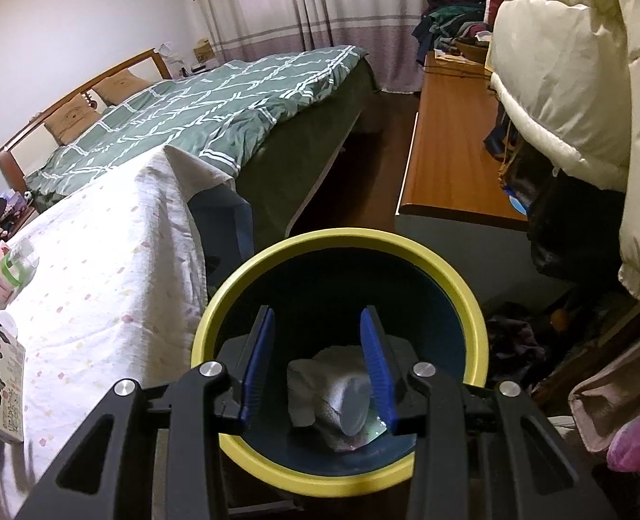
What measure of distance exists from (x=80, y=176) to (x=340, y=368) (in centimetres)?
151.0

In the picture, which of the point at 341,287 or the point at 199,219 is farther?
the point at 199,219

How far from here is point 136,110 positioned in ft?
5.618

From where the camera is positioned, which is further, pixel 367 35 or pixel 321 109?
pixel 367 35

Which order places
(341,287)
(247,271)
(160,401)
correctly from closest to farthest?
(160,401), (247,271), (341,287)

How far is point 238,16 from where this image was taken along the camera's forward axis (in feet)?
7.096

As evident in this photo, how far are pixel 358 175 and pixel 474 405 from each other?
1.684m

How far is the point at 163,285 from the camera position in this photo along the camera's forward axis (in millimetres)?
257

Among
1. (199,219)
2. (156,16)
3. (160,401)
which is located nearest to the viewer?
(160,401)

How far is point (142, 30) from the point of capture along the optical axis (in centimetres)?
185.0

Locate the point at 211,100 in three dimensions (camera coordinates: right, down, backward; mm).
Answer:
(-557, -804, -1246)

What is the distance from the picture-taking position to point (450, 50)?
1249mm

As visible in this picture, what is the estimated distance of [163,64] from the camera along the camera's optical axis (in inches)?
87.26

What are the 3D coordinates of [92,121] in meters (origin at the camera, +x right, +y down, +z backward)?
(-1.813, -1.069, -1.575)

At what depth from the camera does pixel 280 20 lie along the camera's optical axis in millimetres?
2131

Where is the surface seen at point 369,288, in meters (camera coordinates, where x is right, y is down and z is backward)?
(0.053, 0.031, -0.306)

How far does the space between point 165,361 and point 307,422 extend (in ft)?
0.738

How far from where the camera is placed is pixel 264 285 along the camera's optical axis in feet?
0.938

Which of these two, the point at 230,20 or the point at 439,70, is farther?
the point at 230,20

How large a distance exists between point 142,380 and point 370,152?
73.51 inches

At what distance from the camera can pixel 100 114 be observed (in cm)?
165.4

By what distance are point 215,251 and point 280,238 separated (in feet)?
1.379

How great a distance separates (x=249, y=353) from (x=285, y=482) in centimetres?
12.8
